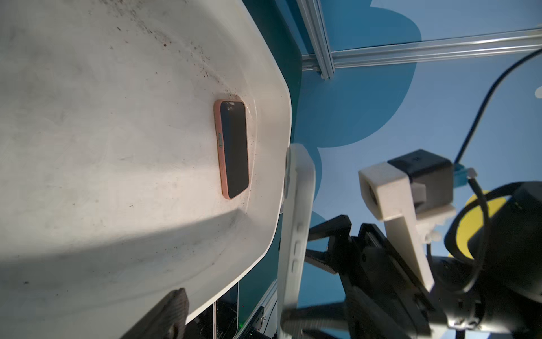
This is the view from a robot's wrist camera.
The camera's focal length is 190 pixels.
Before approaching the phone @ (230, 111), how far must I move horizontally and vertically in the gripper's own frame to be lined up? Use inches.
2 inches left and 2 inches up
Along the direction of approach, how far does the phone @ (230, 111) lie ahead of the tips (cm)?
~24 centimetres
